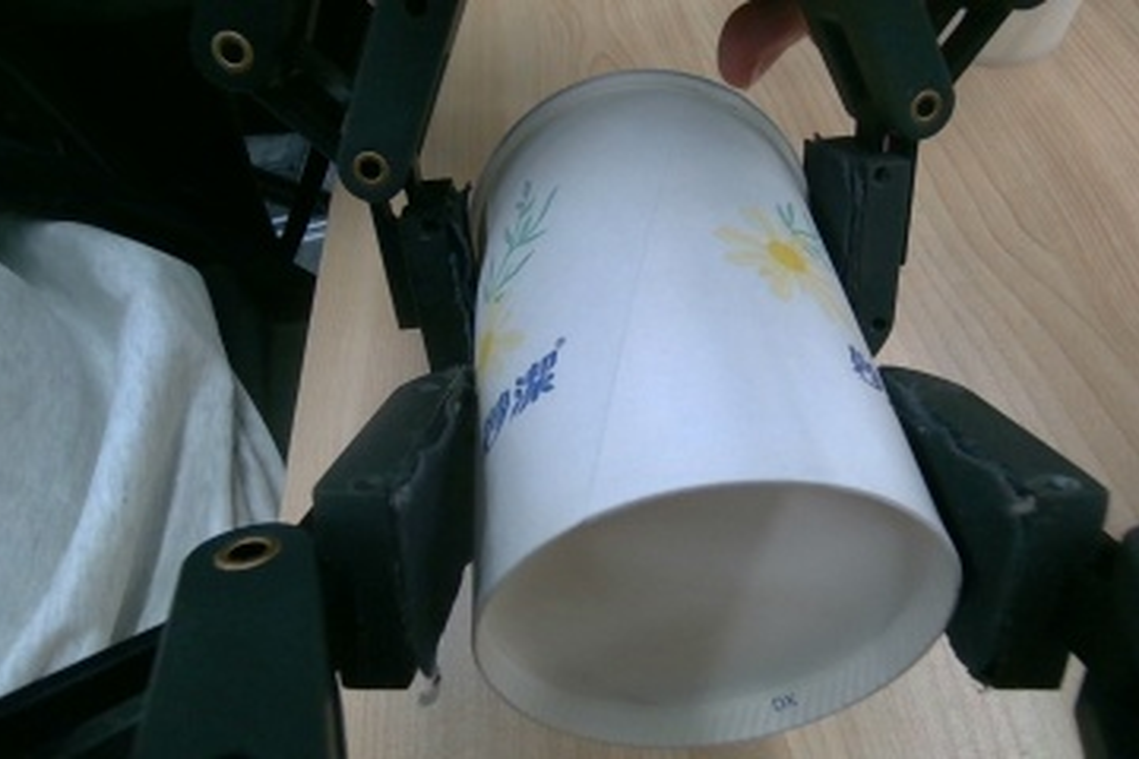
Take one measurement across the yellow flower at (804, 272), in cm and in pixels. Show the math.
Real span ≈ 1.6 cm
Opposite edges: (750, 230), (847, 306)
Span in pixels = √((847 - 750)² + (306 - 230)²) = 123 px
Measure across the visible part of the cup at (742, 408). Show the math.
Real span ≈ 4.6 cm
Opposite edges: (483, 410), (888, 407)
Span in pixels = √((888 - 483)² + (410 - 407)²) = 405 px
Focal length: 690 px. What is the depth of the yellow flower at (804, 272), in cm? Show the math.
Depth = focal length · real span / span in pixels = 690 · 1.6 / 123 = 9.0 cm
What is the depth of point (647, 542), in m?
0.067
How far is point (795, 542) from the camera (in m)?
0.068
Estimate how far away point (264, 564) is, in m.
0.063
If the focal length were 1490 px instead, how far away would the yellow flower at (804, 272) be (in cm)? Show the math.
Depth = focal length · real span / span in pixels = 1490 · 1.6 / 123 = 19.4 cm
